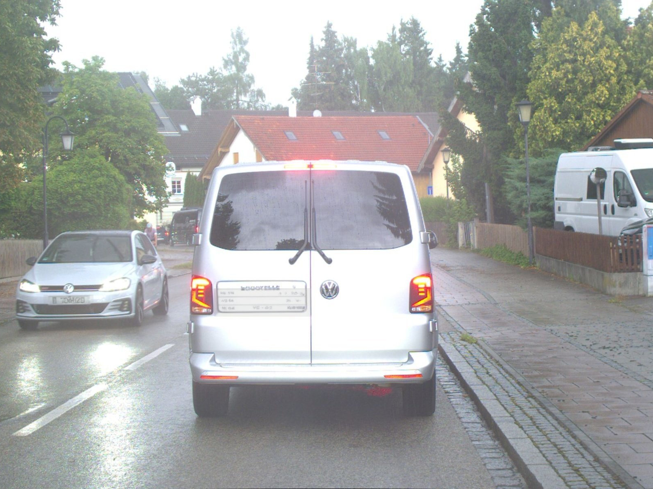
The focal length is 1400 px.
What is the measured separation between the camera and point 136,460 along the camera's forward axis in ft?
30.6

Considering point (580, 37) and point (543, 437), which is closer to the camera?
point (543, 437)

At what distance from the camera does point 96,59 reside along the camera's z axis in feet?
210

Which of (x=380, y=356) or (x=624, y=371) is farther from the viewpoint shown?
(x=624, y=371)

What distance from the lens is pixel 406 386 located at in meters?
9.79

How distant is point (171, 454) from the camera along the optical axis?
937cm

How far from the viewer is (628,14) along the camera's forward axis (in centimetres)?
4003

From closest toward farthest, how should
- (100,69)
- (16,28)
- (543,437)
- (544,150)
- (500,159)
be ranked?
(543,437) < (16,28) < (544,150) < (500,159) < (100,69)

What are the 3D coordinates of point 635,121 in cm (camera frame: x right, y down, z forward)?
(753, -299, 3412)

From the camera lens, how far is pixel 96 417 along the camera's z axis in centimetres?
1091

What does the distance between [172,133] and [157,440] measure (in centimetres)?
5751

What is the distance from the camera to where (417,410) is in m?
9.76

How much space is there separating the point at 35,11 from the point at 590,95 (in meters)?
15.2

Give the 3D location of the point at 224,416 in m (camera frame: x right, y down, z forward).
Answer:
(-0.72, 1.21, 9.90)

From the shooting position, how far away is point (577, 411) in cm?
1015

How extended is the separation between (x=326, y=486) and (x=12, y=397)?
16.3 feet

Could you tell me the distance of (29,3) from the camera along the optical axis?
1238 inches

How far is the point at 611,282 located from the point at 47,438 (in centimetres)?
1696

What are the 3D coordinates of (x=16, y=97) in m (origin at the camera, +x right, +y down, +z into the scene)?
(-6.71, -3.18, 30.24)

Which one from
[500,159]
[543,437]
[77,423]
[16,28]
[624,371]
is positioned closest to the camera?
[543,437]

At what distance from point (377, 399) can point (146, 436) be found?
164 centimetres

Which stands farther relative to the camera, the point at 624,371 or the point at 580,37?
the point at 580,37

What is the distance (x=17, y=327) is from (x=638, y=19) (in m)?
26.5
